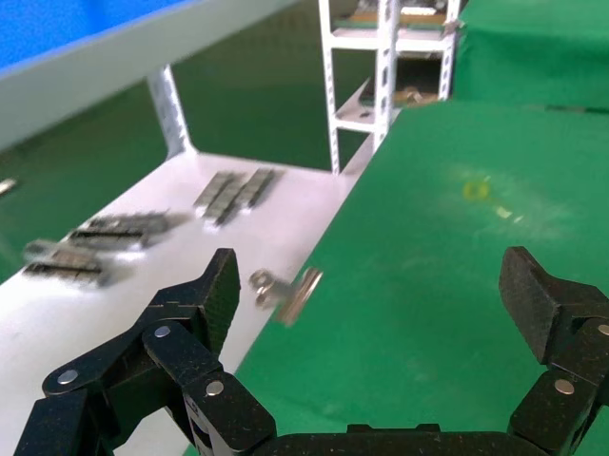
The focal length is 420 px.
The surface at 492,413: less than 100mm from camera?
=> No.
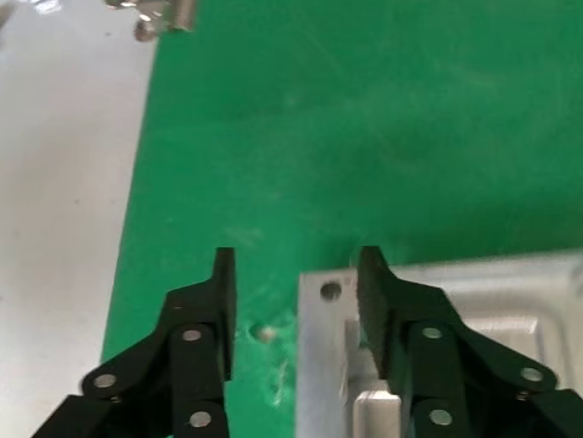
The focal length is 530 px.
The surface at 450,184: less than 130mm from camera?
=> No.
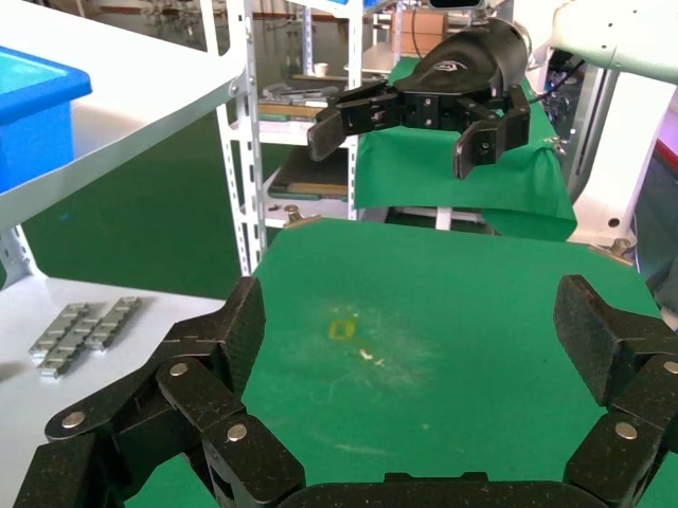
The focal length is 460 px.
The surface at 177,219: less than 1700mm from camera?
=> No.
